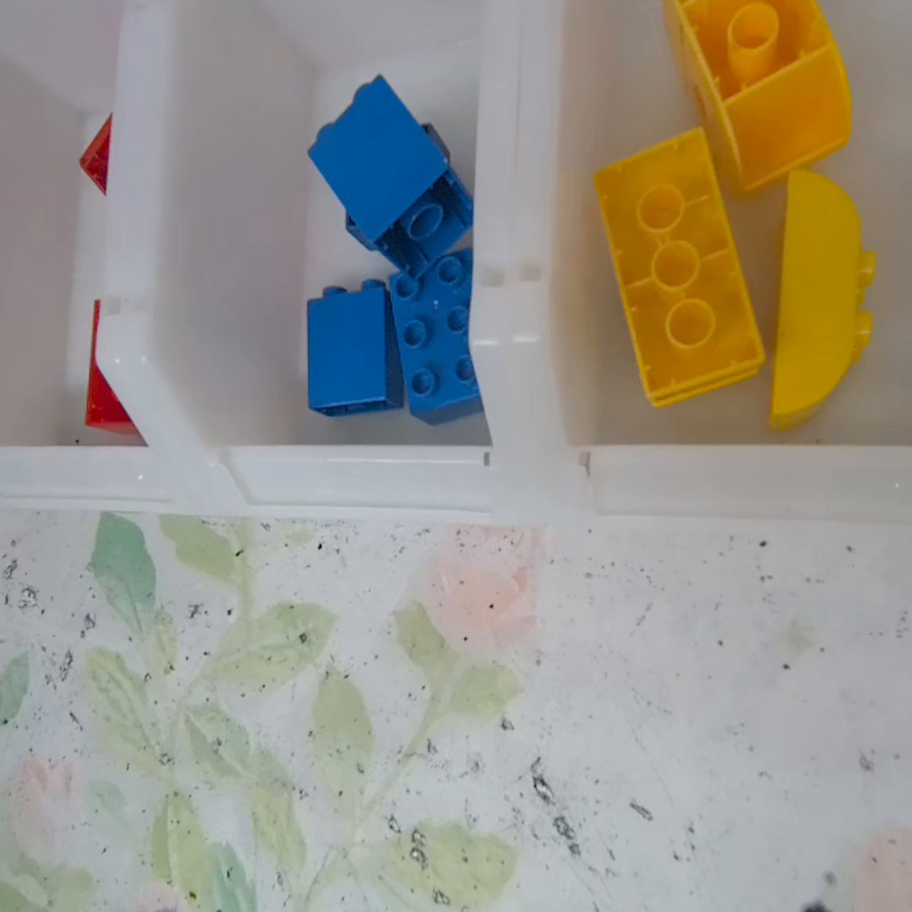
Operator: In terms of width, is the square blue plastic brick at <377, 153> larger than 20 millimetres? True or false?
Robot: True
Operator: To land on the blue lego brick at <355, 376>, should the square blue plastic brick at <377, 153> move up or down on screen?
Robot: Down
